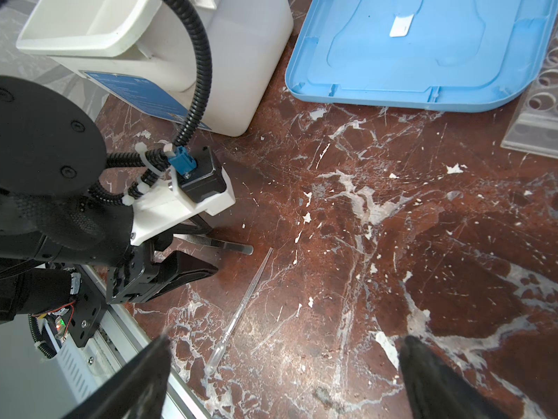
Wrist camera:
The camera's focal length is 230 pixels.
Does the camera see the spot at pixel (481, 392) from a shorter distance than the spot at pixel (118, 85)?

yep

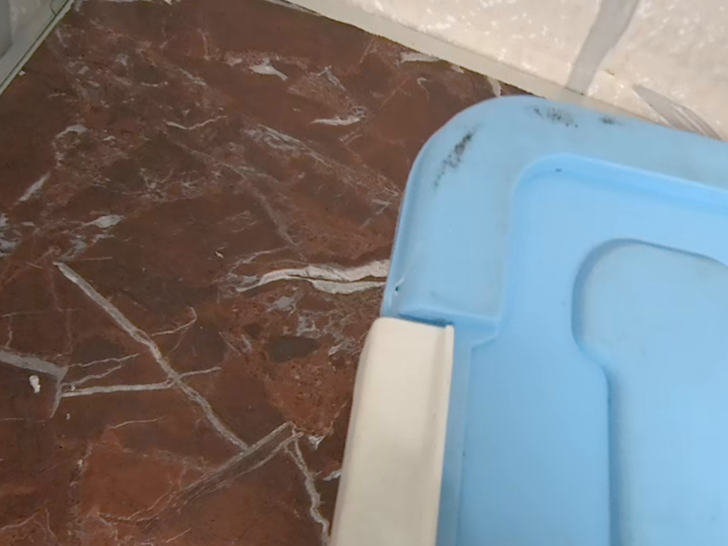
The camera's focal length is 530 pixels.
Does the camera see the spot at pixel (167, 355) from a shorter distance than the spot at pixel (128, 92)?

yep

